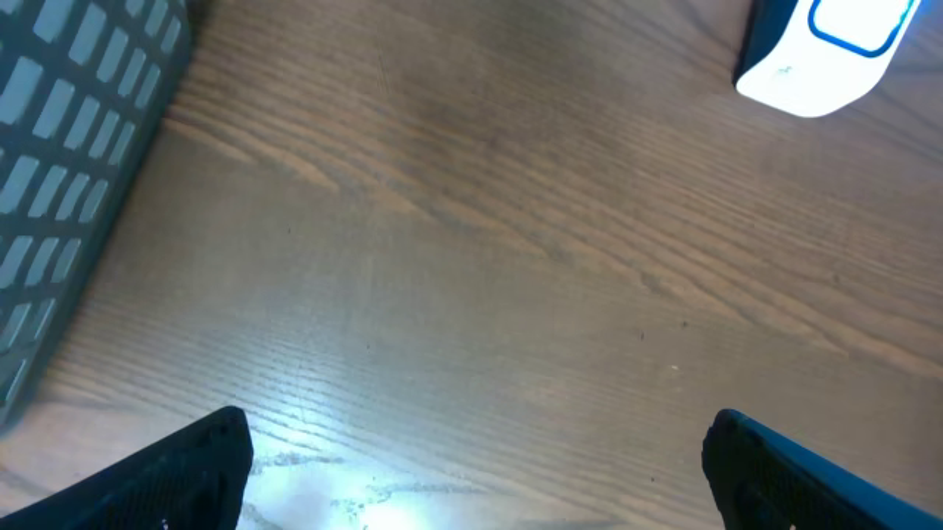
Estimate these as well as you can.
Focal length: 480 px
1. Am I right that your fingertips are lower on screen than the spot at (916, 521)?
No.
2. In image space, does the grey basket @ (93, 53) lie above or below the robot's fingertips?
Above.
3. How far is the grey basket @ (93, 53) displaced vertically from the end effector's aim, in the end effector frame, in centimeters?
Up: 6.4 cm.
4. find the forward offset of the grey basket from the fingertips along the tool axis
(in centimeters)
16.7 cm.
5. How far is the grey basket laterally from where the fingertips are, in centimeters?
Left: 17.5 cm.
